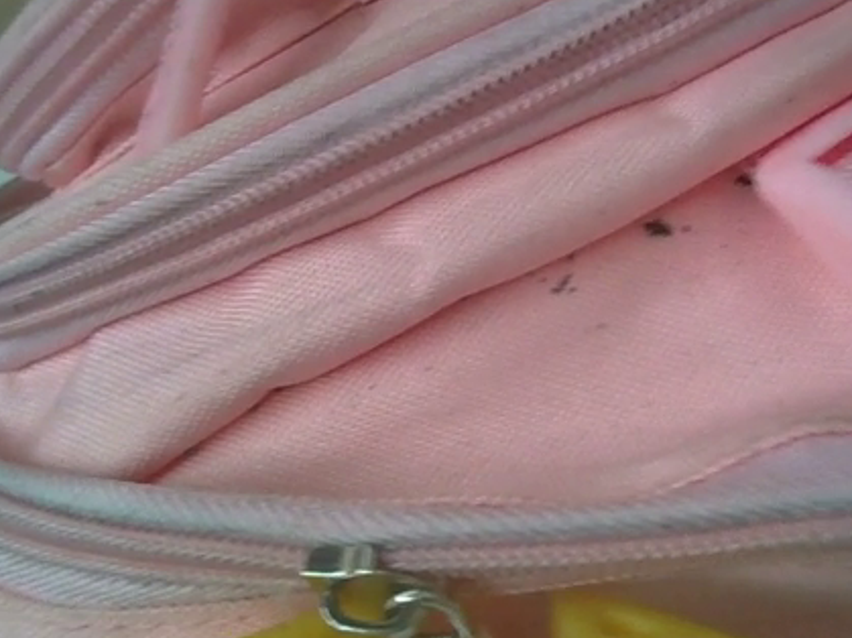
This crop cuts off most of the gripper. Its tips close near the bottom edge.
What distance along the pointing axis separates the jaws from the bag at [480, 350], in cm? Roughly 1.7 centimetres.
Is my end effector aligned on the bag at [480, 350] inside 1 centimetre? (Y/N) N
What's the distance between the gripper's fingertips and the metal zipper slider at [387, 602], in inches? approx 0.6 inches
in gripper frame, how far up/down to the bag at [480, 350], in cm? Up by 2.8 centimetres.
